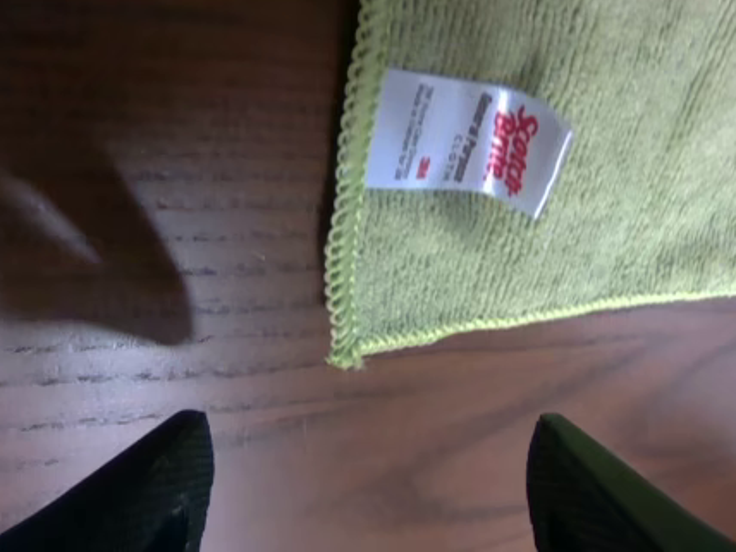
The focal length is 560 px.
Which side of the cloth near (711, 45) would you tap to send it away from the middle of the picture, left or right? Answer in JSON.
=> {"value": "left"}
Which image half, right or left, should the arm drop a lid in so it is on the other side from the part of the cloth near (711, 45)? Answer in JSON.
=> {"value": "left"}
